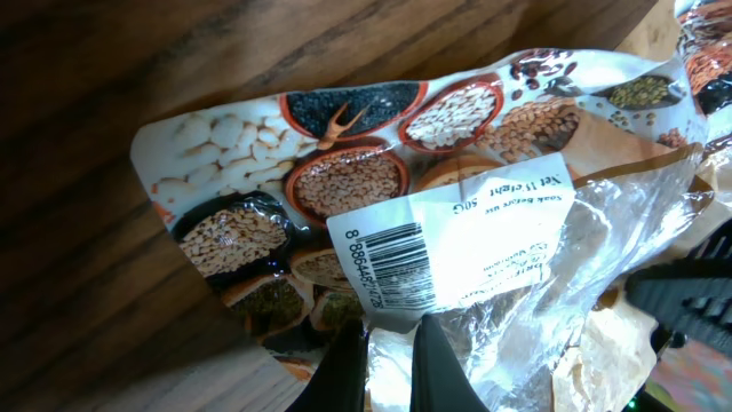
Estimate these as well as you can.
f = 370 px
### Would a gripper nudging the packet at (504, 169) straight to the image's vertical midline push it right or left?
Left

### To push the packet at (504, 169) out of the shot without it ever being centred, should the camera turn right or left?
Left

